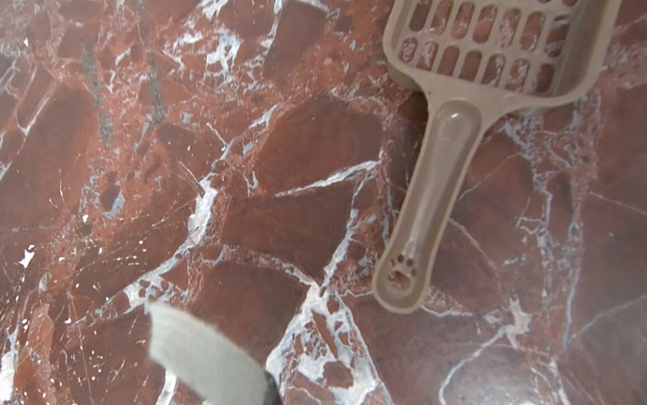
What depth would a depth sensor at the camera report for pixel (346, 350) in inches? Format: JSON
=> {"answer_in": 7.1}
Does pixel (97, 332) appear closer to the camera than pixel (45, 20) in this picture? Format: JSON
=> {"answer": true}
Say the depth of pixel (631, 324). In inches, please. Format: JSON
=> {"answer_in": 7.0}
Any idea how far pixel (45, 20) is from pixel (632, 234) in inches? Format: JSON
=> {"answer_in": 15.2}
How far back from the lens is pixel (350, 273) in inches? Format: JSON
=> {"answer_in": 7.4}
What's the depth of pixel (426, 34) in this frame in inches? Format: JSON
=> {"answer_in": 8.0}
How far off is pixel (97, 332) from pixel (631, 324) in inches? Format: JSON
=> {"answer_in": 10.4}
